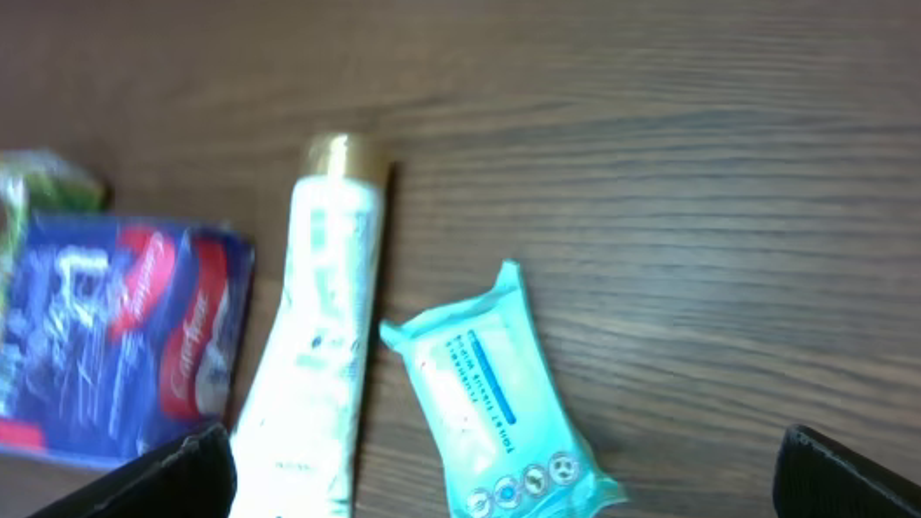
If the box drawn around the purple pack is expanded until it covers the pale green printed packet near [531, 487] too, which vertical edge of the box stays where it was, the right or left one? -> Left
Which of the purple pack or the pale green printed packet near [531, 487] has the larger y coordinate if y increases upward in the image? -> The purple pack
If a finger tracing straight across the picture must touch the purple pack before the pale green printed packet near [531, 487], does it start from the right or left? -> Left
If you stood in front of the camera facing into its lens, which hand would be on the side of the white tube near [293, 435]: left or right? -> Right
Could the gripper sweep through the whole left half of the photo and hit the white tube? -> Yes
